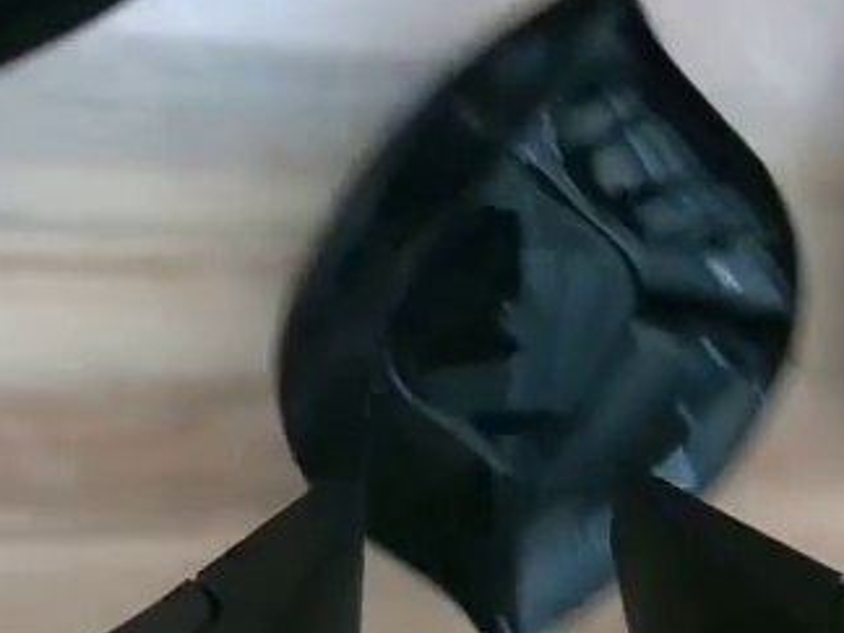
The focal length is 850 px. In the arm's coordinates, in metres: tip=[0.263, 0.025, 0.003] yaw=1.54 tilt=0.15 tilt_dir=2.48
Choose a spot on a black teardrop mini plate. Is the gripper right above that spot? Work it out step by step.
Black teardrop mini plate: pixel (543, 321)
Spot straight below the gripper: (463, 445)
Offset right in the picture ~ 0.013 m
Offset up in the picture ~ 0.019 m
Picture right, in the arm's axes = (cos(yaw), sin(yaw)) = (cos(1.54), sin(1.54)) = (0.031, 1.000)
Picture up, in the arm's axes = (-sin(yaw), cos(yaw)) = (-1.000, 0.031)
Move = offset right * picture right + offset up * picture up = 0.013 * (0.031, 1.000) + 0.019 * (-1.000, 0.031) = (-0.019, 0.014) m
Target = tip + move = (0.263, 0.025) + (-0.019, 0.014) = (0.244, 0.039) m
Length of the move = sqrt((-0.019)**2 + 0.014**2) = 0.024 m
Lined up (within 0.02 m)? 0.024 >= 0.02, so no
